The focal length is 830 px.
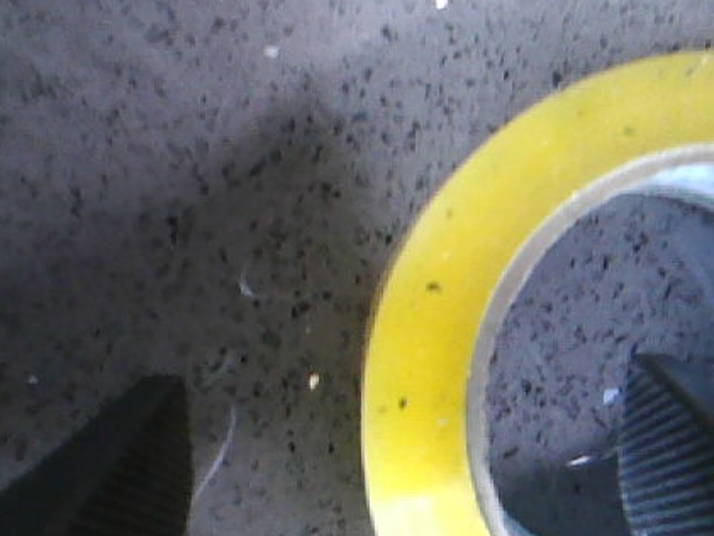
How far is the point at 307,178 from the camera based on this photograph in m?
0.178

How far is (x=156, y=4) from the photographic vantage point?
7.03 inches

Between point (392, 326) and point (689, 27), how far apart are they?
0.104m

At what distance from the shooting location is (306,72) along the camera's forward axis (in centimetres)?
17.8

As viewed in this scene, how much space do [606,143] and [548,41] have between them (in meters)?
0.059

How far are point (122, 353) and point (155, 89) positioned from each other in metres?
0.056

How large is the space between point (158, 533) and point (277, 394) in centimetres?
7.7

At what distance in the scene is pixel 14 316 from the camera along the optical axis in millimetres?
179

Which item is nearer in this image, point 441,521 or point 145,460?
point 145,460

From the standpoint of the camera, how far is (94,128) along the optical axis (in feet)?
0.586

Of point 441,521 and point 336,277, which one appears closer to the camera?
point 441,521

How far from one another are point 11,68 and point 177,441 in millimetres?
107

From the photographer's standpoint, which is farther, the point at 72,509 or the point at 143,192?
the point at 143,192

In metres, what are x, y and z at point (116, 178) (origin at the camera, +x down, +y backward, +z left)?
(-0.019, -0.179, 0.050)

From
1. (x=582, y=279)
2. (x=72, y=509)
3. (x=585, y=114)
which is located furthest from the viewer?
(x=582, y=279)

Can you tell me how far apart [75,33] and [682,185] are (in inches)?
5.01

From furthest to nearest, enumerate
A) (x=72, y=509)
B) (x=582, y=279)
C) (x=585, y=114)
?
(x=582, y=279) → (x=585, y=114) → (x=72, y=509)

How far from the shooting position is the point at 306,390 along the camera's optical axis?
179mm

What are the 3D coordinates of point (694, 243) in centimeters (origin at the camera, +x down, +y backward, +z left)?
(-0.5, -17.1, -7.1)

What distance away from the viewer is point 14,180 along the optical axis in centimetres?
17.9

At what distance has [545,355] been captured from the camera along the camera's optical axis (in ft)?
0.570

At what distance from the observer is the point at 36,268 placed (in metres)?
0.179

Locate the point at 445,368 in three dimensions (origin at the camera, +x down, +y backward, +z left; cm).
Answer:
(1.5, -12.7, -1.3)
